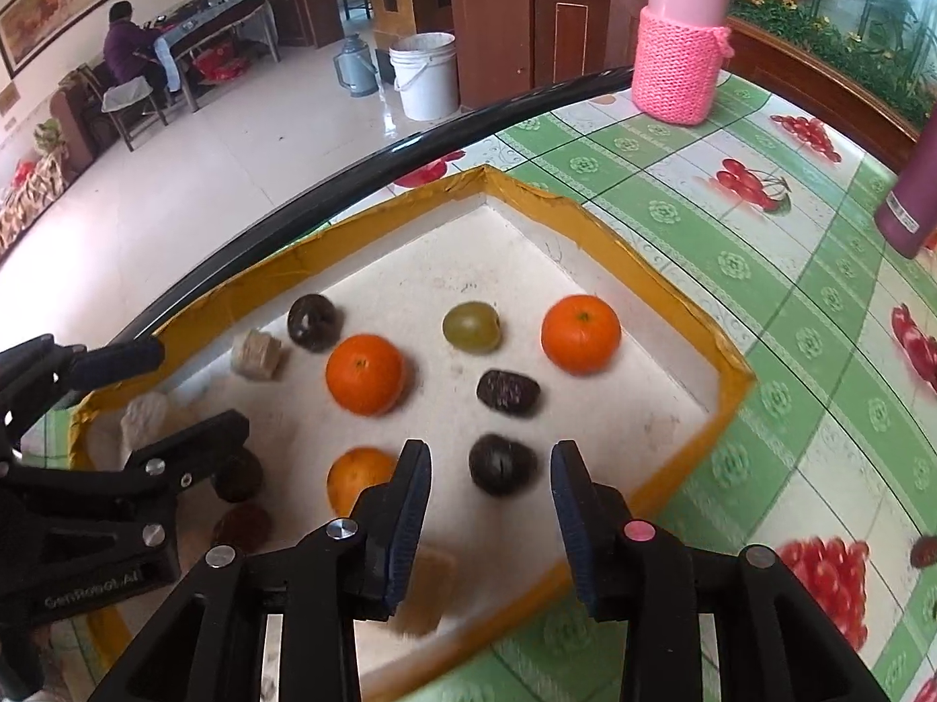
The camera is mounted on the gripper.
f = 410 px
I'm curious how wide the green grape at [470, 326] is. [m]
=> 0.027 m
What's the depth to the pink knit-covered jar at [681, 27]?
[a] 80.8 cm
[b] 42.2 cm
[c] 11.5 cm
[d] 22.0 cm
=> d
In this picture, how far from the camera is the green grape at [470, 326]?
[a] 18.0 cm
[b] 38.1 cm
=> a
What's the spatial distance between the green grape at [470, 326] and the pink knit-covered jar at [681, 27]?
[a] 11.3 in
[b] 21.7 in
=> a
